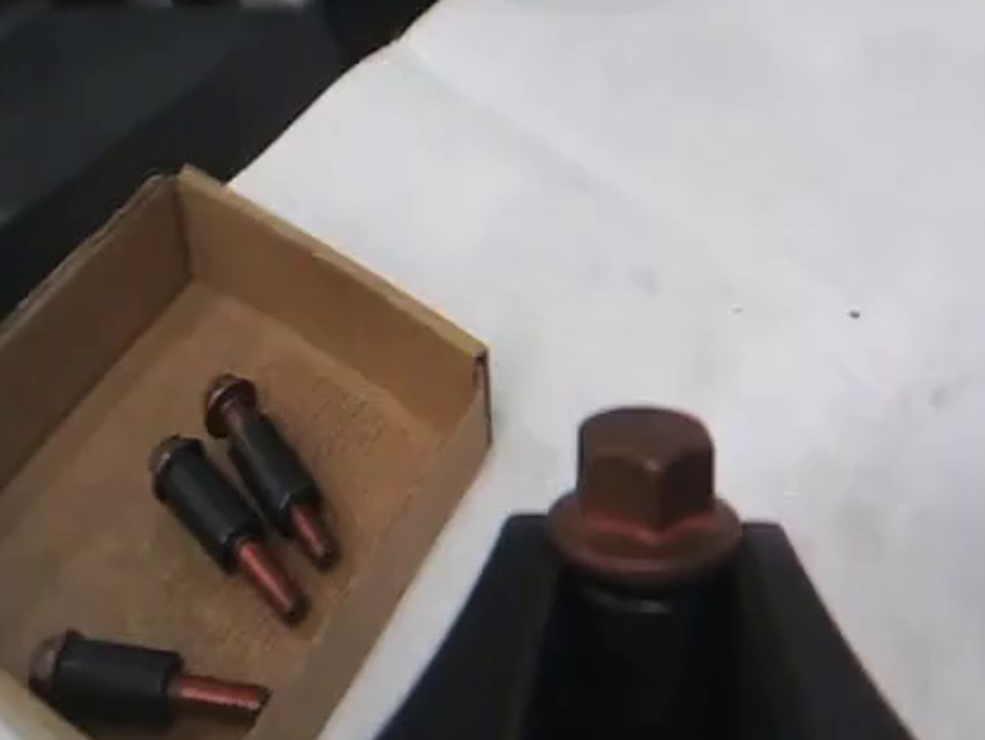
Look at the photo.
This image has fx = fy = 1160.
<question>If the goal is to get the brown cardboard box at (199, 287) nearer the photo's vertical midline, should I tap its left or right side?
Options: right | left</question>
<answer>left</answer>
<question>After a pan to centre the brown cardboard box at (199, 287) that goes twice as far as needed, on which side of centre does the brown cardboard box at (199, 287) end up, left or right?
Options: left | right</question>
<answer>right</answer>
